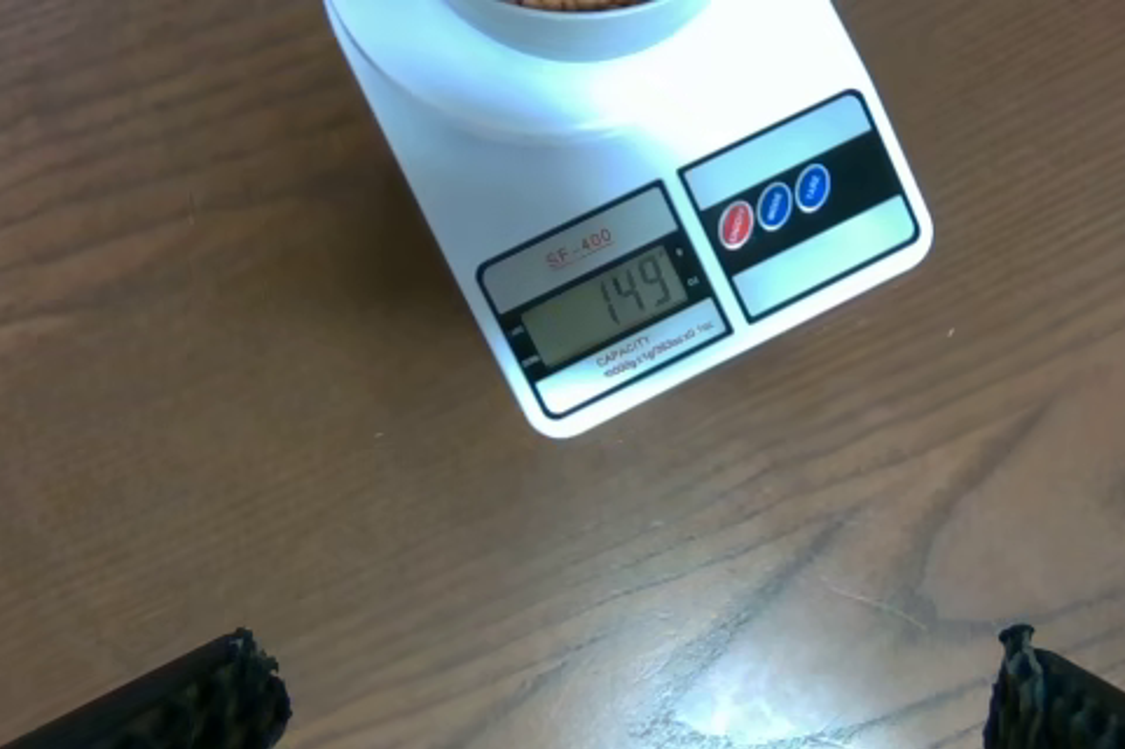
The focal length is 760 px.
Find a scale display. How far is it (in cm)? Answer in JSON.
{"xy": [632, 291], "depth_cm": 24.9}
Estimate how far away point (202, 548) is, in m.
0.254
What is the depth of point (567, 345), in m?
0.247
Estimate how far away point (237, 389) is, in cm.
25.7
